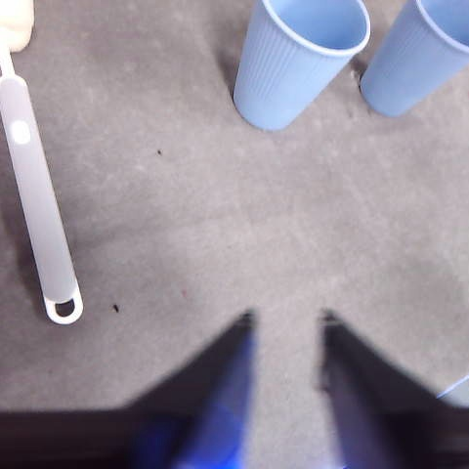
* **sensor-to-cup seen at <301, 41> distance:** 28.2 cm
* **longest side of the handle:** 16.6 cm
* **dist the cup seen at <301, 41> to the handle seen at <56, 269>:** 20.4 cm
* **depth to the handle:** 26.2 cm
